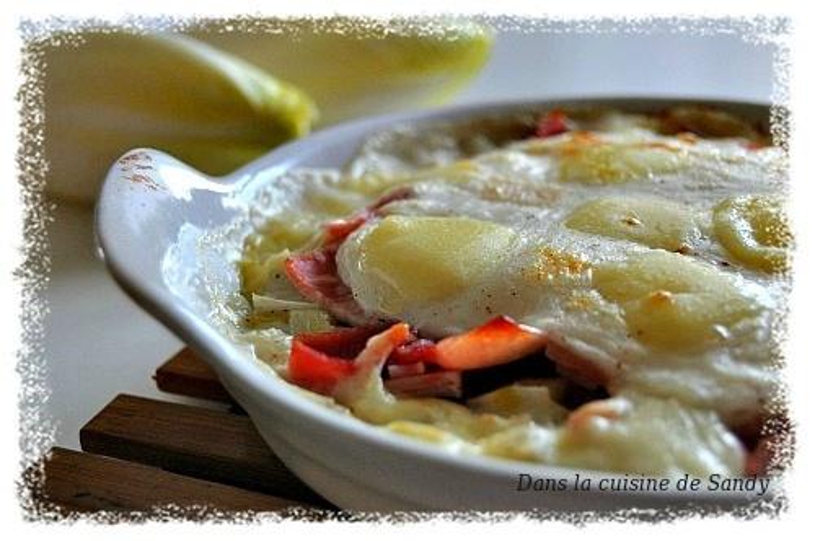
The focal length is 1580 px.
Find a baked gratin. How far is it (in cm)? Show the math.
Pixel: (538, 287)
Edge pixels: (240, 272), (783, 292)
Span in the image = sqrt((783 - 240)**2 + (292 - 272)**2) = 543 px
Physical span ~ 15.0 cm
Distance from the camera = focal length * physical span / span in the image = 1580 * 15.0 / 543 = 43.6 cm
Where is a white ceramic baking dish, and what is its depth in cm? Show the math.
Pixel: (282, 411)
Edge pixels: (106, 181), (737, 504)
Span in the image = sqrt((737 - 106)**2 + (504 - 181)**2) = 709 px
Physical span ~ 18.3 cm
Distance from the camera = focal length * physical span / span in the image = 1580 * 18.3 / 709 = 40.8 cm
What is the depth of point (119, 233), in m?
0.43
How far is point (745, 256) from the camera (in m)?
0.44
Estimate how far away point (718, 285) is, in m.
0.41
